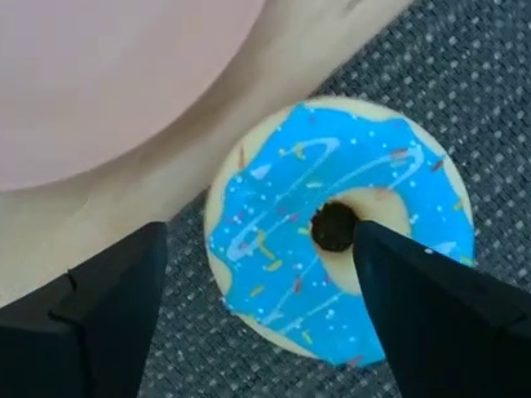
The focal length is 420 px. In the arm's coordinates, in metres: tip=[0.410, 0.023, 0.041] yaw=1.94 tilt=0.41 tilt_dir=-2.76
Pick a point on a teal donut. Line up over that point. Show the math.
Teal donut: at (339, 240)
Where the gripper would land: (259, 237)
Gap right in the image ≈ 0.024 m
Gap up in the image ≈ -0.002 m
Image right, in the arm's axes = (cos(yaw), sin(yaw)) = (cos(1.94), sin(1.94)) = (-0.361, 0.933)
Image up, in the arm's axes = (-sin(yaw), cos(yaw)) = (-0.933, -0.361)
Move = gap right × image right + gap up × image up = 0.024 × (-0.361, 0.933) + (-0.002) × (-0.933, -0.361) = (-0.007, 0.023) m
Goal = tip + move = (0.410, 0.023) + (-0.007, 0.023) = (0.403, 0.046) m
Distance to move = √((-0.007)² + 0.023²) = 0.024 m
Lined up to begin with (within 0.02 m)? 0.024 ≥ 0.02, so no
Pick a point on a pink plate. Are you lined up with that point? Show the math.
Pink plate: at (41, 49)
Where the gripper would land: (259, 237)
Gap right in the image ≈ -0.076 m
Gap up in the image ≈ 0.065 m
Image right, in the arm's axes = (cos(yaw), sin(yaw)) = (cos(1.94), sin(1.94)) = (-0.361, 0.933)
Image up, in the arm's axes = (-sin(yaw), cos(yaw)) = (-0.933, -0.361)
Move = gap right × image right + gap up × image up = -0.076 × (-0.361, 0.933) + 0.065 × (-0.933, -0.361) = (-0.033, -0.094) m
Goal = tip + move = (0.410, 0.023) + (-0.033, -0.094) = (0.377, -0.071) m
Distance to move = √((-0.033)² + (-0.094)²) = 0.100 m
Lined up (within 0.02 m)? 0.100 ≥ 0.02, so no
